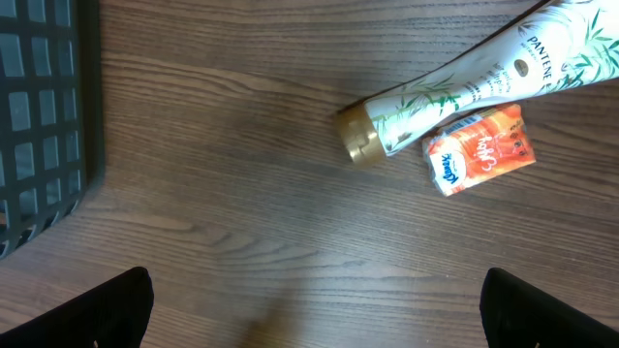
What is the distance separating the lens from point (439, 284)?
317 mm

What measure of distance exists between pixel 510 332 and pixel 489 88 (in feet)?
0.567

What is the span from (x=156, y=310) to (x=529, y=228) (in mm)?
418

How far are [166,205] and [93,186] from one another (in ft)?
0.282

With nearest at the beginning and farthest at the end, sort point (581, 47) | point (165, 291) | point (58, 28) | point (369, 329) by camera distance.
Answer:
point (581, 47)
point (58, 28)
point (369, 329)
point (165, 291)

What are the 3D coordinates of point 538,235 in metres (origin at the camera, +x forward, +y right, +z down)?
(0.286, 0.211, 0.056)

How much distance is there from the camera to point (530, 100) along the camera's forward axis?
0.254 m

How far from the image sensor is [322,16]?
25.9 cm

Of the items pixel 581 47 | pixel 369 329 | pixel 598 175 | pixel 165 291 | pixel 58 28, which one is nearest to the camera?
pixel 581 47

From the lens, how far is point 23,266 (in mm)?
393

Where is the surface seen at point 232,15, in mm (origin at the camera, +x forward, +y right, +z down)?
(268, -66, -136)

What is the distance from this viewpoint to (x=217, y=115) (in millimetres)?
297

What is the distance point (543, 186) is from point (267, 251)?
267mm

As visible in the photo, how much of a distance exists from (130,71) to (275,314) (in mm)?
296

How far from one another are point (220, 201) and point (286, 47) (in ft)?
0.535

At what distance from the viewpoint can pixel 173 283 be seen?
1.200ft

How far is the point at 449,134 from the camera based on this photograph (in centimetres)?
23.7

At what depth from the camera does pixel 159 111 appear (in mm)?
305

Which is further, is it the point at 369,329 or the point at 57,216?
the point at 369,329

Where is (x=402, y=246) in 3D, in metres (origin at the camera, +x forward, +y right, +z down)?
(0.310, 0.092, 0.072)

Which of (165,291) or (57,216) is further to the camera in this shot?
(165,291)

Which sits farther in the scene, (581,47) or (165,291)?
(165,291)

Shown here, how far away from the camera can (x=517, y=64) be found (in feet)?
0.664
